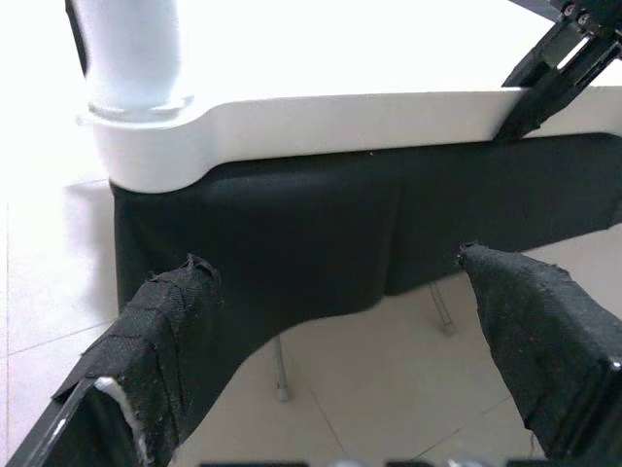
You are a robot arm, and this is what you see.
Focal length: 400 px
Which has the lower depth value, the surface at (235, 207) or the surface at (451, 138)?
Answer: the surface at (235, 207)
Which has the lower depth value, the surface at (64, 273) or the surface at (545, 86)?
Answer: the surface at (545, 86)
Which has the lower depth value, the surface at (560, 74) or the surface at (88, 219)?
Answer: the surface at (560, 74)
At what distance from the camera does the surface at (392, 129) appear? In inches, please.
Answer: 10.4 inches
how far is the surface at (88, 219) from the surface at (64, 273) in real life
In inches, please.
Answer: 6.5 inches
